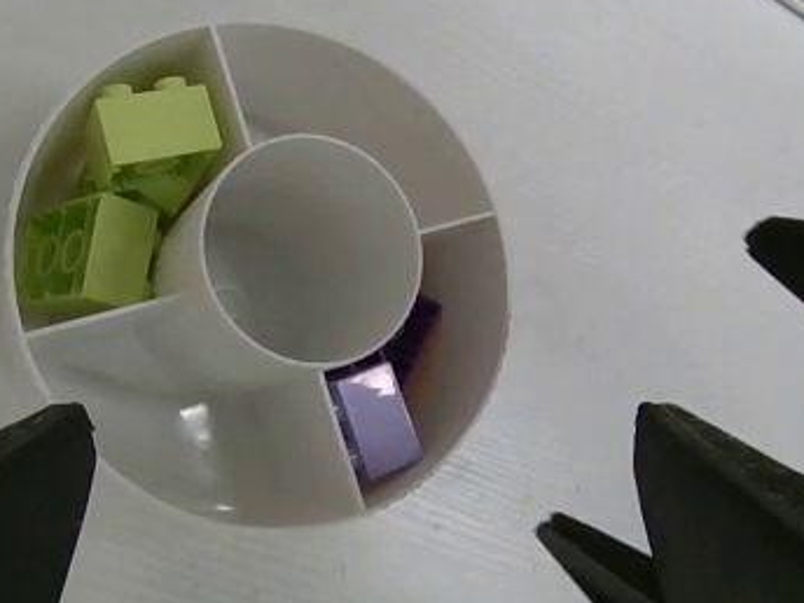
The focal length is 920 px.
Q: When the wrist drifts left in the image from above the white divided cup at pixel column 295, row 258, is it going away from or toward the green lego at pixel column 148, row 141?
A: toward
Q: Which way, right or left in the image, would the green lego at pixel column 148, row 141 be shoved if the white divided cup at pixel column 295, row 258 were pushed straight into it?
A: left
